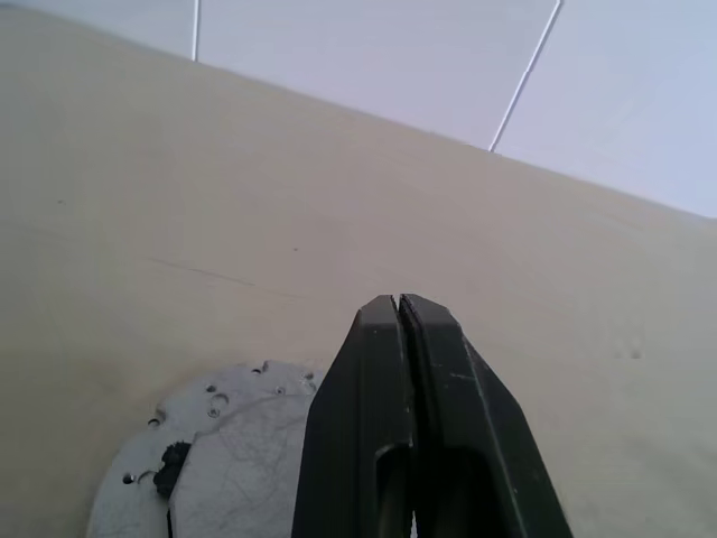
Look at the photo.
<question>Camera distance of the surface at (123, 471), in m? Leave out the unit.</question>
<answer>0.121</answer>
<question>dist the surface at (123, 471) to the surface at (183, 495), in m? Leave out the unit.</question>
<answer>0.020</answer>
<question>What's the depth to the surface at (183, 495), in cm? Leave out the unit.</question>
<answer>11.5</answer>
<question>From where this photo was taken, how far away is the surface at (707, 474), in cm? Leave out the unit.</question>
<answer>21.2</answer>
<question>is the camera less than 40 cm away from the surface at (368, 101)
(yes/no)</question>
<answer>No</answer>
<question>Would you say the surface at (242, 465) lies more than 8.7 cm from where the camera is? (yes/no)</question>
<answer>Yes</answer>
